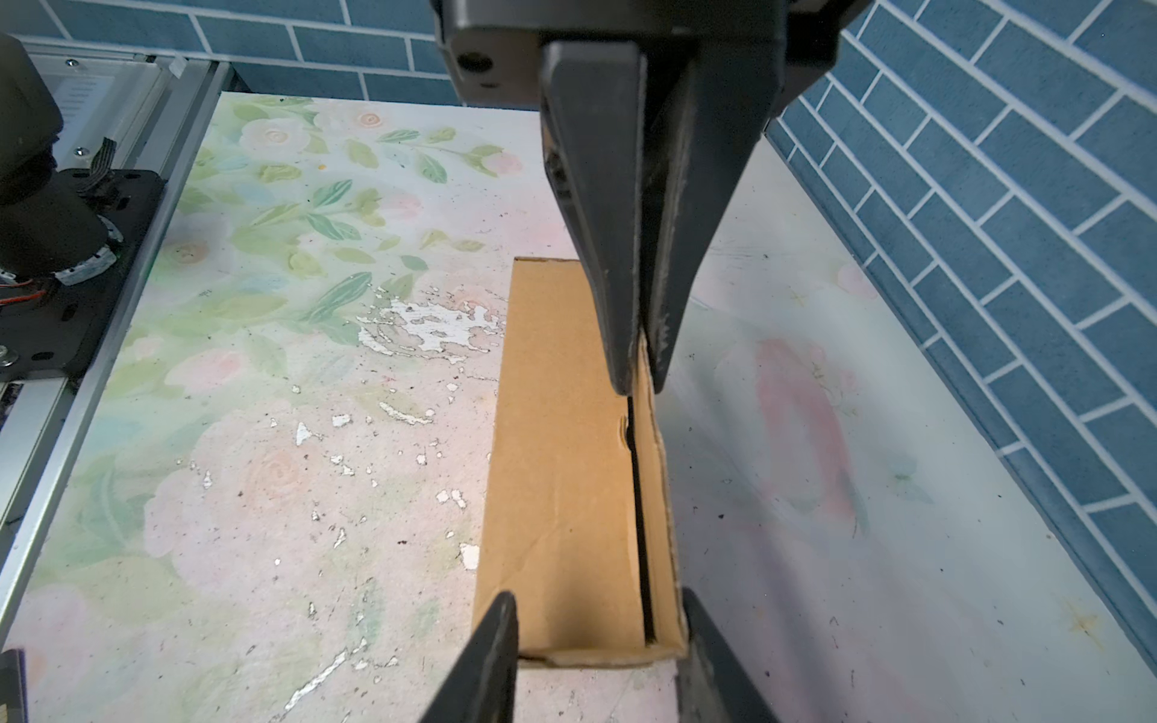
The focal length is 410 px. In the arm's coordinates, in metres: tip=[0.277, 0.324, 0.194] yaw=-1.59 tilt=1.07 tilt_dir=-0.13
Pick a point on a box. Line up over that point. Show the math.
Box: at (576, 523)
Where the gripper would land: (568, 622)
Gap right in the picture ≈ 0.002 m
Gap up in the picture ≈ 0.026 m
Picture right, in the arm's axes = (cos(yaw), sin(yaw)) = (cos(-1.59), sin(-1.59)) = (-0.019, -1.000)
Picture up, in the arm's axes = (-sin(yaw), cos(yaw)) = (1.000, -0.019)
Move = gap right × picture right + gap up × picture up = 0.002 × (-0.019, -1.000) + 0.026 × (1.000, -0.019) = (0.026, -0.002) m
Goal = tip + move = (0.277, 0.324) + (0.026, -0.002) = (0.303, 0.322) m
Length of the move = √(0.026² + (-0.002)²) = 0.026 m
Lined up before moving (within 0.02 m)? 0.026 ≥ 0.02, so no
